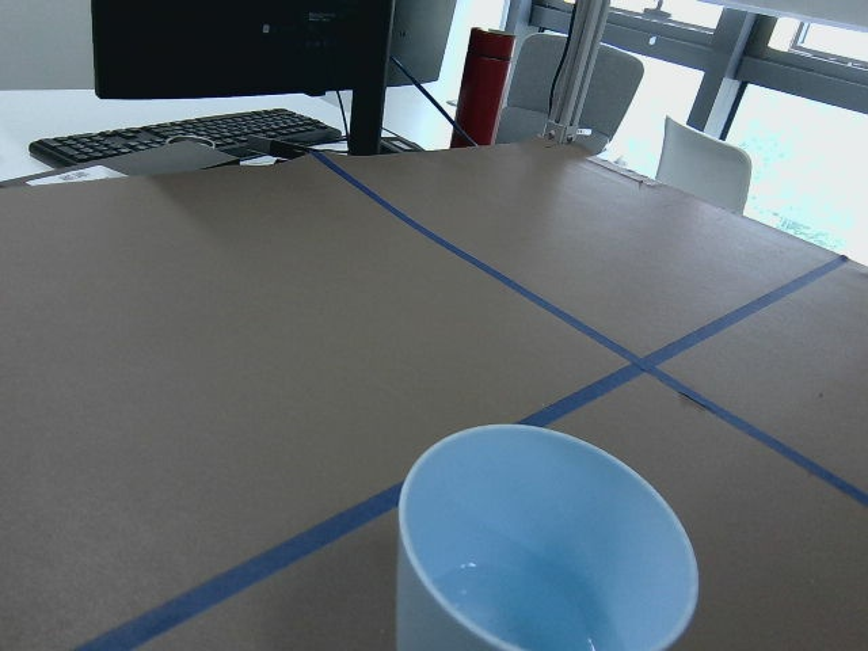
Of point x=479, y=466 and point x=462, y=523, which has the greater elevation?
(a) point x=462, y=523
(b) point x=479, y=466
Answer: (b)
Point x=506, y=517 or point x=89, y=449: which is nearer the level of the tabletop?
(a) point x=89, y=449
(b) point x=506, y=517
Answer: (a)
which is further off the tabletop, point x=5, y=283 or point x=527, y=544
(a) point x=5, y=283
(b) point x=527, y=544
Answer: (b)
